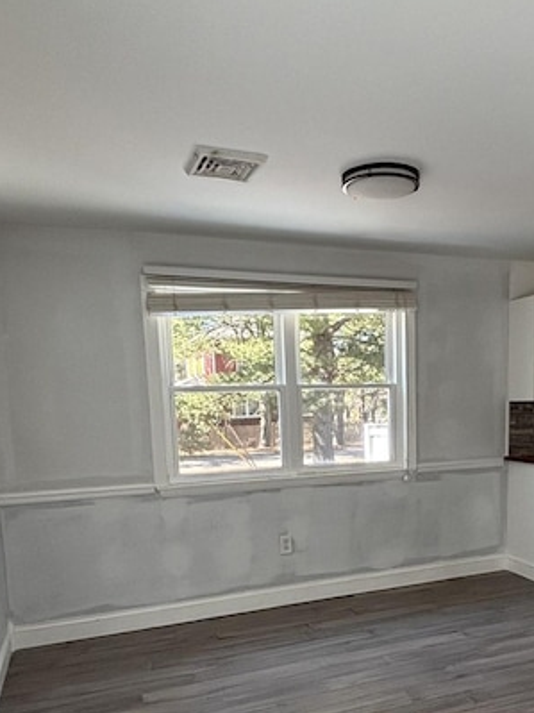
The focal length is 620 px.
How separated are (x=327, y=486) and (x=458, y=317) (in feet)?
5.20

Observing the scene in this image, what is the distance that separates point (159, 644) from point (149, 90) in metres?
2.85

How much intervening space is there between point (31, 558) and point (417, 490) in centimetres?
258

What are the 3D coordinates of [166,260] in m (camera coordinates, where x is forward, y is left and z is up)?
(4.04, 0.56, 0.53)

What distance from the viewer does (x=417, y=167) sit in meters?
2.80

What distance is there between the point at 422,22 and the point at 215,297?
242cm

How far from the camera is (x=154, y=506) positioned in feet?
12.9

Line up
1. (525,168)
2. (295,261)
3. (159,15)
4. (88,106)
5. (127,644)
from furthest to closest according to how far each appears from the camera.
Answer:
(295,261), (127,644), (525,168), (88,106), (159,15)

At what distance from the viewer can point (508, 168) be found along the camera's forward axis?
278 cm

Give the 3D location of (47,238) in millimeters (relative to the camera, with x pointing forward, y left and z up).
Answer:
(3931, 1204, 610)

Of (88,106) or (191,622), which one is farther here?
(191,622)

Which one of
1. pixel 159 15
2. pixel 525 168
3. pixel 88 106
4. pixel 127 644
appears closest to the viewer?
pixel 159 15

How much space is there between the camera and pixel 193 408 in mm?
4077

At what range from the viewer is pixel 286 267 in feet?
13.8

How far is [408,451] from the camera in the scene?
4.38 m

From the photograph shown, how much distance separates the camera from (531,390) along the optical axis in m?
4.47

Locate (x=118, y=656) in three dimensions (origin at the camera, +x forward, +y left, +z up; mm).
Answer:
(3398, 825, -1697)

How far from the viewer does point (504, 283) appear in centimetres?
470

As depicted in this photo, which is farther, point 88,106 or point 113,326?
point 113,326

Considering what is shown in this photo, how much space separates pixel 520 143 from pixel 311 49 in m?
1.05

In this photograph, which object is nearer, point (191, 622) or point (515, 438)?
point (191, 622)

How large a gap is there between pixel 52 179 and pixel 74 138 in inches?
21.2

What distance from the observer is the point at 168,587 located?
12.7ft
